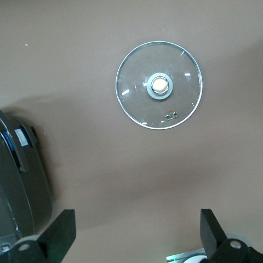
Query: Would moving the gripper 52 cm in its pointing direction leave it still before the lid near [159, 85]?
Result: No.
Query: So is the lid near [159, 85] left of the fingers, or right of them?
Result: Right.
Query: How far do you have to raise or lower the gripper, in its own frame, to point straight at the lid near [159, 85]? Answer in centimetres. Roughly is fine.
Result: Up 15 cm.
